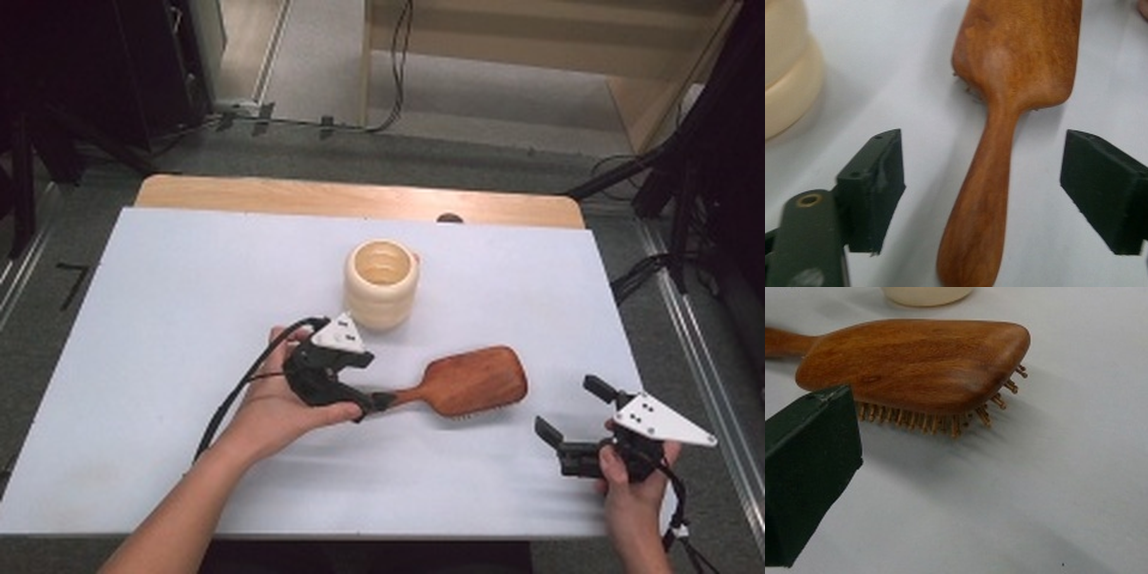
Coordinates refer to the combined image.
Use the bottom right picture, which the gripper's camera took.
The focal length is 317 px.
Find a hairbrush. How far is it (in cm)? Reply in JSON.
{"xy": [910, 360], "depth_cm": 16.1}
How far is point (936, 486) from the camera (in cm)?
15.4
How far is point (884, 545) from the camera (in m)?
0.131
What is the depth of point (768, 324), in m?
0.292
